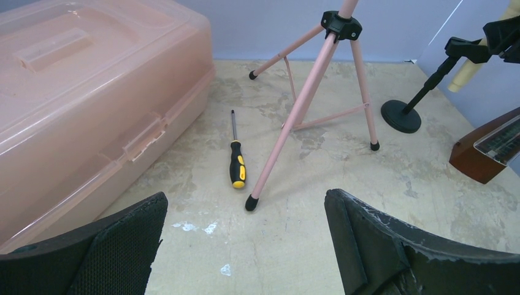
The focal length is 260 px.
[INFO] side shift to align with the pink tripod leg located at x=316, y=73: Right by 0.09 metres
